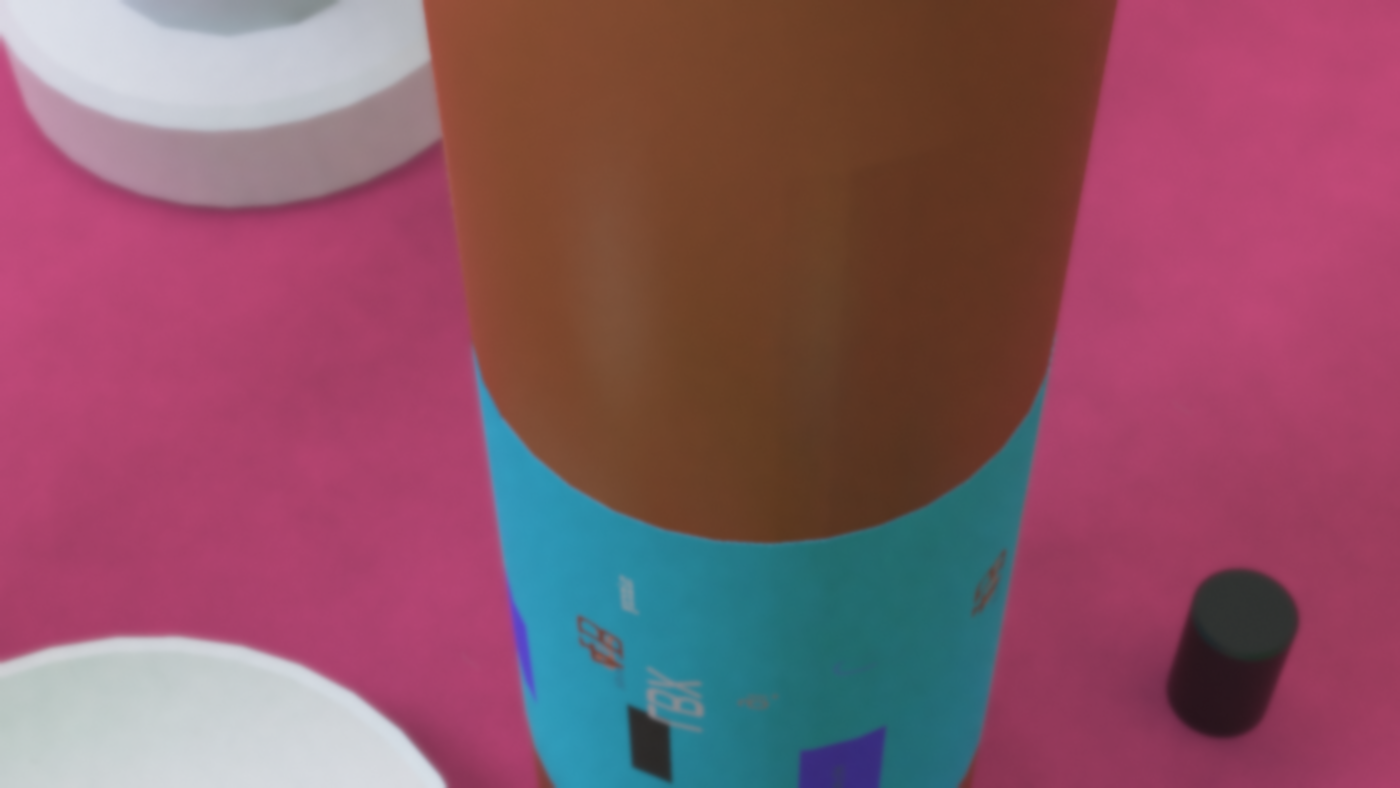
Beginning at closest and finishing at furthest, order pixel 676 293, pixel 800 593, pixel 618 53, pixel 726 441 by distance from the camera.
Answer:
pixel 618 53 → pixel 676 293 → pixel 726 441 → pixel 800 593

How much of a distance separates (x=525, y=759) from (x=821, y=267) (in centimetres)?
22.6

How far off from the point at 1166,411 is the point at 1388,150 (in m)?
0.10

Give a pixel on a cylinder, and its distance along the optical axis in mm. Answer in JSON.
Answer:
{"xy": [1231, 652], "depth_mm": 450}

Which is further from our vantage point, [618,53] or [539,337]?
[539,337]

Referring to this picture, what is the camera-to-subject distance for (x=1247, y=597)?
0.46 metres

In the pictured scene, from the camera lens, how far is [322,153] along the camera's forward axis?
550 mm

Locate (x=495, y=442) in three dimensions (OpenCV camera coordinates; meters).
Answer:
(-0.031, 0.007, 0.349)

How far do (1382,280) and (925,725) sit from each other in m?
0.22

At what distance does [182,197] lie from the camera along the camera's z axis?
1.831 ft

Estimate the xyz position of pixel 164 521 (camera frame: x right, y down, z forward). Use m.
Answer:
(-0.118, 0.028, 0.511)

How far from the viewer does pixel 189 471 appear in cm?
51.9

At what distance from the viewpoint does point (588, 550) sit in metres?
0.34

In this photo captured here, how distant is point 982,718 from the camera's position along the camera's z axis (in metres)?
0.42

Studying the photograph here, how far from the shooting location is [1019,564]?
1.648ft

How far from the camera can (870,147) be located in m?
0.26

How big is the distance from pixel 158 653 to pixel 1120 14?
299mm

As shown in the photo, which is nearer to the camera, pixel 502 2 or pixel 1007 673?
pixel 502 2
